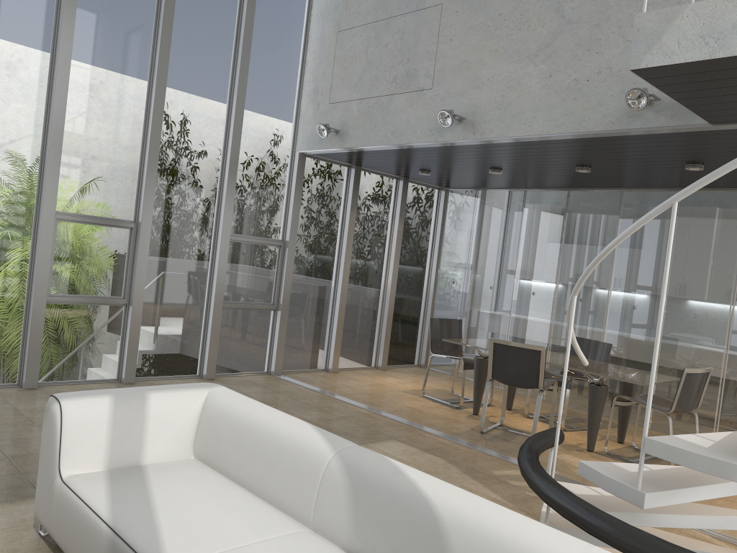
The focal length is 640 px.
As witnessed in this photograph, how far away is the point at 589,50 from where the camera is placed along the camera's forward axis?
4.97m

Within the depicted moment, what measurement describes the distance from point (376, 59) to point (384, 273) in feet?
10.4

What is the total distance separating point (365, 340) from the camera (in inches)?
347

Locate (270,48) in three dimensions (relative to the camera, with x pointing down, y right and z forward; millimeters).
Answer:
(-2601, -1122, 7289)

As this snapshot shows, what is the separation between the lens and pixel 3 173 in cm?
556

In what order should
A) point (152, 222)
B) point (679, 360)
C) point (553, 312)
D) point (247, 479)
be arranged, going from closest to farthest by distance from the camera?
1. point (247, 479)
2. point (152, 222)
3. point (679, 360)
4. point (553, 312)

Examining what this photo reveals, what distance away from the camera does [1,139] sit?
5521mm

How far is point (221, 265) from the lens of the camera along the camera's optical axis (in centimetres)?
701

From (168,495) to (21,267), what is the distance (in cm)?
383

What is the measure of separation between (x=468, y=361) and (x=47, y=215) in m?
4.47

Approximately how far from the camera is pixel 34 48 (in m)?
5.63

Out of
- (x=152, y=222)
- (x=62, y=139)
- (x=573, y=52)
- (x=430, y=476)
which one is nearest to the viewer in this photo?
(x=430, y=476)

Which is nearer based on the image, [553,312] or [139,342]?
[139,342]

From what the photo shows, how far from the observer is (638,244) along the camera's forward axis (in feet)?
24.2

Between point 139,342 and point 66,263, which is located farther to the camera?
point 139,342

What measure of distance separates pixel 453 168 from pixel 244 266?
270cm

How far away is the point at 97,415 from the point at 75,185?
11.7 feet

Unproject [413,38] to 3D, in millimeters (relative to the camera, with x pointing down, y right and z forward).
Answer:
(-2363, 447, 6340)

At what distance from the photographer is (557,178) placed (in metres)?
7.32

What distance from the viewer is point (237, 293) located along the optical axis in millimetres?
7323

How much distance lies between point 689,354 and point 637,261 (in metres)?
1.18

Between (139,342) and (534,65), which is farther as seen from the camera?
(139,342)

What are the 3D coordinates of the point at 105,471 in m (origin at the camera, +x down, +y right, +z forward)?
(0.92, -1.24, 3.02)
